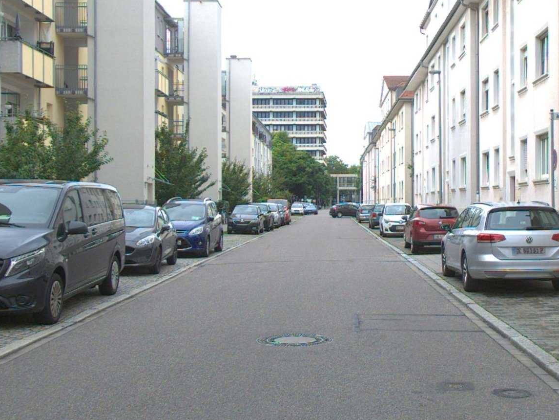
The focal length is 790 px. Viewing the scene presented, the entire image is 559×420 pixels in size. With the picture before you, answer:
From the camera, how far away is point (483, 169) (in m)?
34.5

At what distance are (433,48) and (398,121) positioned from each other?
3245 cm

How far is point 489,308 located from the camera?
1089 cm

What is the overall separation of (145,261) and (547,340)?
10.9 metres

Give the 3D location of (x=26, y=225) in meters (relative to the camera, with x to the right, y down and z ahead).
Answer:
(-3.42, 0.20, 11.06)

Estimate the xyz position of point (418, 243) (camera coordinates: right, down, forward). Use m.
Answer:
(4.19, 0.97, 23.54)

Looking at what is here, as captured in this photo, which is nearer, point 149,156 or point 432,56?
point 149,156

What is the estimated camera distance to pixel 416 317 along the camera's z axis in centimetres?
1023

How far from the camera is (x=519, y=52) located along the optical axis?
89.4 feet

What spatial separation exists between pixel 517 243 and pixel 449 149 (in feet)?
98.4

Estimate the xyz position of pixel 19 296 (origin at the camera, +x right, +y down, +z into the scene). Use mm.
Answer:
(-3230, 1023, 10192)

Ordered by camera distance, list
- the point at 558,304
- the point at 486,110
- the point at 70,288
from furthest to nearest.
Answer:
the point at 486,110, the point at 70,288, the point at 558,304

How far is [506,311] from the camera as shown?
10.6m

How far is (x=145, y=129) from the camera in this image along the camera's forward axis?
37.4m

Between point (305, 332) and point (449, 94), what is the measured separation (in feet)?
112

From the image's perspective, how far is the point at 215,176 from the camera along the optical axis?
6124cm

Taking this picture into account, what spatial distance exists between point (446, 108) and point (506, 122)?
13.6 m

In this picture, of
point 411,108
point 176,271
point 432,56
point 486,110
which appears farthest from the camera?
point 411,108

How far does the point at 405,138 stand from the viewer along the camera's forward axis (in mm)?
69740

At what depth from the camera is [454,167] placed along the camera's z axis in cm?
4072

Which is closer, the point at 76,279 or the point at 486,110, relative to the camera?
the point at 76,279

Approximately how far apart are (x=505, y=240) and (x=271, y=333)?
16.2 ft

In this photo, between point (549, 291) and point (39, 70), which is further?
point (39, 70)
